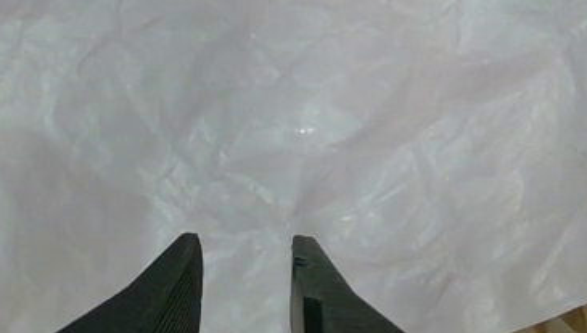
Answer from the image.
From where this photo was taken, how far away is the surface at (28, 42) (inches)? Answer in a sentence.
It's 9.0 inches away.
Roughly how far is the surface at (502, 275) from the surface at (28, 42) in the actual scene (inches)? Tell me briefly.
Close to 6.8 inches.
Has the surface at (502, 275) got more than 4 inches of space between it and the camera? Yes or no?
yes
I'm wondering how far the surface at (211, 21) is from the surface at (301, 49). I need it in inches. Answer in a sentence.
That's roughly 1.2 inches.
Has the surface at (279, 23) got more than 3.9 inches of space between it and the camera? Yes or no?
yes
